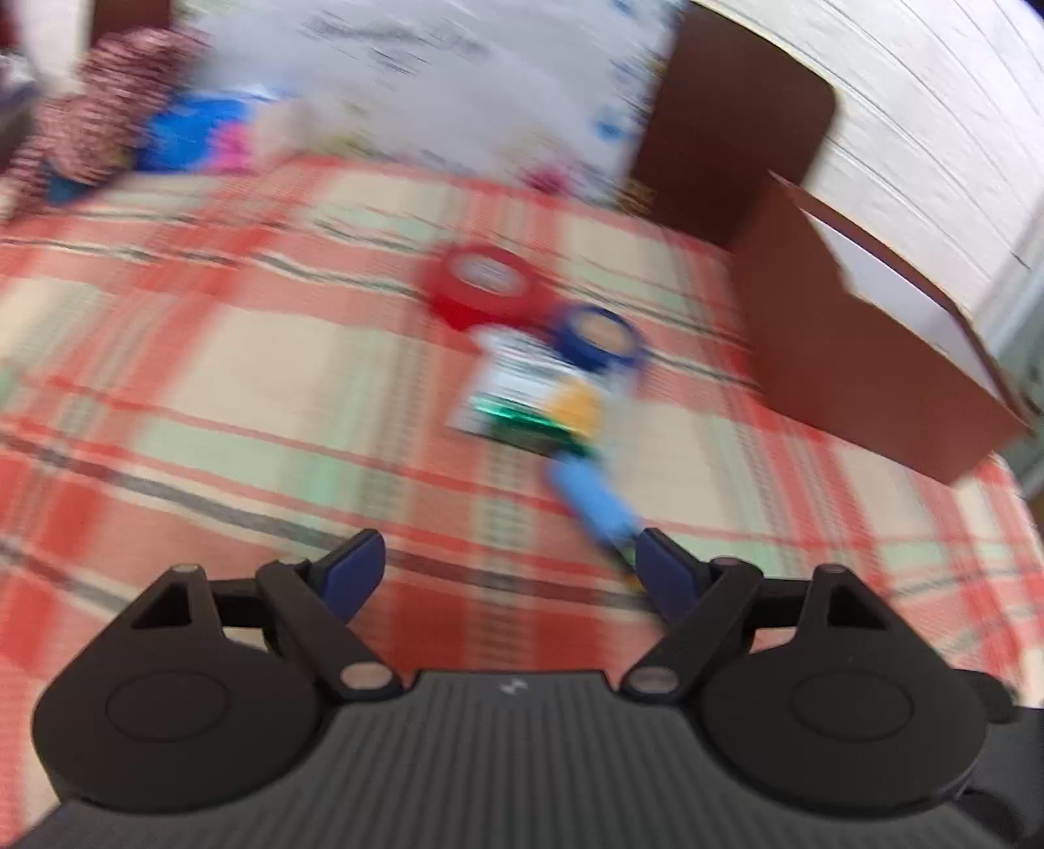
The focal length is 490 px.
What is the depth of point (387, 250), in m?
0.29
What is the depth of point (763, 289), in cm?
33.3
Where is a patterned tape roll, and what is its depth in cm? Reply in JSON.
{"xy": [473, 284], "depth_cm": 26.4}
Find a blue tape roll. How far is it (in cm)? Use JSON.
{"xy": [592, 337], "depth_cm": 26.1}
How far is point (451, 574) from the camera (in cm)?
16.8
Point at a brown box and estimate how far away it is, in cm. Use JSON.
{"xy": [860, 346], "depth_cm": 23.9}
